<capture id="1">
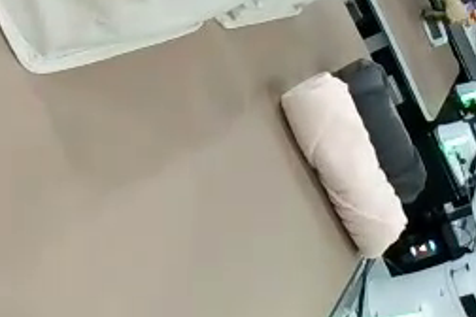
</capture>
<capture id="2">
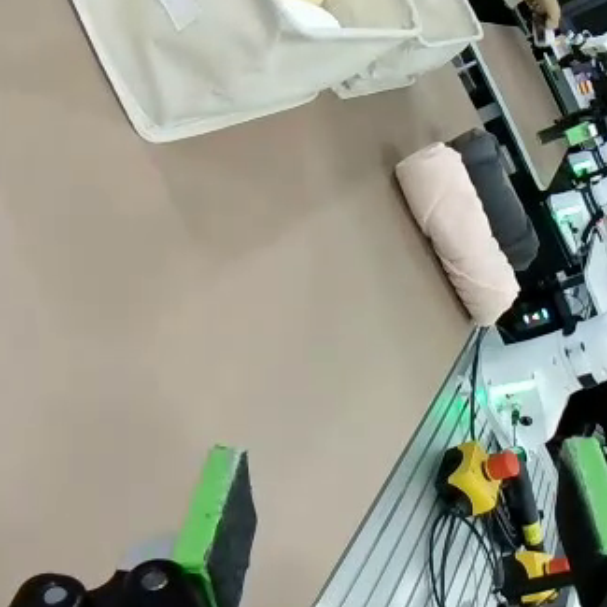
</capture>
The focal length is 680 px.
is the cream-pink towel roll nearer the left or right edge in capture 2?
Right
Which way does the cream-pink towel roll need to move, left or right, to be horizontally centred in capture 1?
Left
